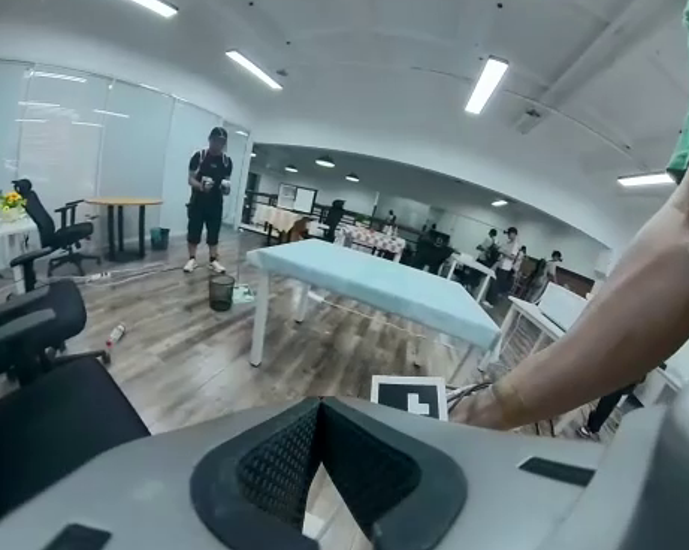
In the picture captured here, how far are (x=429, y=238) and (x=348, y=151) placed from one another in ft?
7.311

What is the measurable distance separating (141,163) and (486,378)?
488.8 cm

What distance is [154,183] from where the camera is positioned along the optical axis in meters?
2.599

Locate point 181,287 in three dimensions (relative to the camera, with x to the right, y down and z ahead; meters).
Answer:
(-1.560, 0.109, 1.849)

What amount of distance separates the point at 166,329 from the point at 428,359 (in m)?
2.137

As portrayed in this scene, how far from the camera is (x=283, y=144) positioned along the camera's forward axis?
4.120 meters

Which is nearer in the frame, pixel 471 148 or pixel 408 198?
pixel 471 148

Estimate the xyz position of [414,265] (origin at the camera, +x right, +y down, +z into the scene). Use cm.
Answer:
(100.2, -14.2, 320.6)

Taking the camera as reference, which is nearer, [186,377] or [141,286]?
[186,377]

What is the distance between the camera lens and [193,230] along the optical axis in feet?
7.515

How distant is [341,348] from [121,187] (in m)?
3.486

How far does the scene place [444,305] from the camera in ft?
3.318

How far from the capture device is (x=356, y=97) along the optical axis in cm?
354.3

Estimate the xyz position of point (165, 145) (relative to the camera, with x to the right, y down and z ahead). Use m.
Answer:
(-2.631, -2.019, 2.552)

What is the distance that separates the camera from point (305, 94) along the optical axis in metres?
3.704

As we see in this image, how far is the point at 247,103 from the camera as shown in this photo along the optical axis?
3753 mm

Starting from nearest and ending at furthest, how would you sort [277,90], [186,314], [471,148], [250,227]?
[186,314] < [471,148] < [277,90] < [250,227]

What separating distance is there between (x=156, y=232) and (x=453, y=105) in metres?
5.061

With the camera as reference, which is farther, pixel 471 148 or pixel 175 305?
pixel 471 148

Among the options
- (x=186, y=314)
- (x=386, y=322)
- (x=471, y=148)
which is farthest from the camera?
(x=471, y=148)

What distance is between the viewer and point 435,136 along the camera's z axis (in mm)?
3511

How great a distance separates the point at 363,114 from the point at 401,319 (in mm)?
3539

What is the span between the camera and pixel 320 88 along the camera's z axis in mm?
3608
